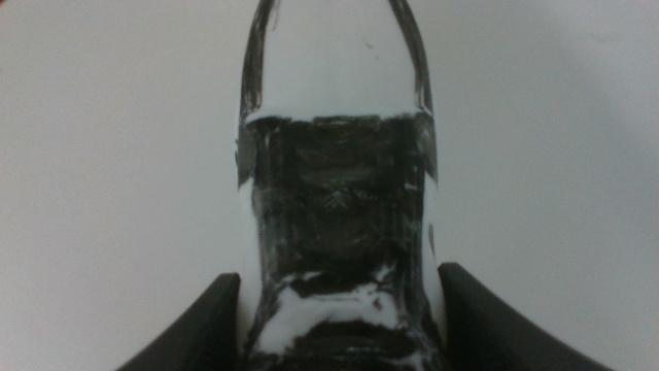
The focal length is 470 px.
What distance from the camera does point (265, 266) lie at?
88 millimetres

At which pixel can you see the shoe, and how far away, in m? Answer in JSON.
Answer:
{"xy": [335, 206], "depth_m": 0.088}

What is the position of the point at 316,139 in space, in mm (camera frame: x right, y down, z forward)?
(-3, -9, 92)

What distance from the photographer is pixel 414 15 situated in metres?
0.186

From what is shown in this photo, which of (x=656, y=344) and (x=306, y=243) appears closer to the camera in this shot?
(x=306, y=243)

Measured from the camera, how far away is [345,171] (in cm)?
9.0

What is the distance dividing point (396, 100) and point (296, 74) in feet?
0.071

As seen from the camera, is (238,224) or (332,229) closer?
(332,229)

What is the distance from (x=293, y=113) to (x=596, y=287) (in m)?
0.150

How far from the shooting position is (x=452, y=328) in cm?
10.4

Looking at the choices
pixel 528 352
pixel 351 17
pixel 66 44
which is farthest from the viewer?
pixel 66 44

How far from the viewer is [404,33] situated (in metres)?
0.172

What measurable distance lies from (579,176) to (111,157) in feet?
0.593

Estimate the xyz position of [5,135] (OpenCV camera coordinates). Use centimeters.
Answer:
(-12.5, -1.9, 18.0)

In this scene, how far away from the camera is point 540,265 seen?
0.597ft

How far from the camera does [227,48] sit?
7.21 inches

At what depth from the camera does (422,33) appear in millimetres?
185

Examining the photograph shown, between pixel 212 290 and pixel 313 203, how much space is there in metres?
0.036
